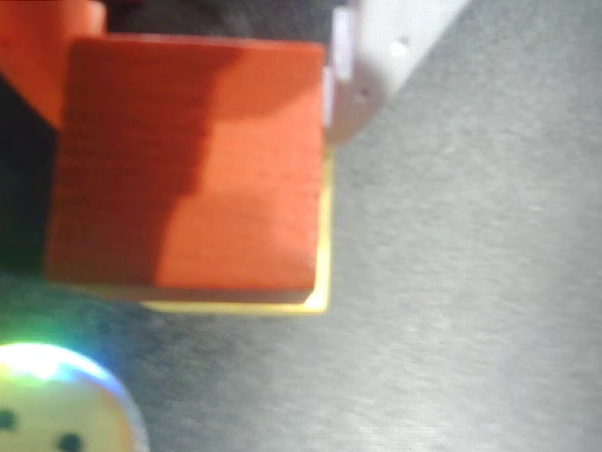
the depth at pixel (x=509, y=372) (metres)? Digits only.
0.123
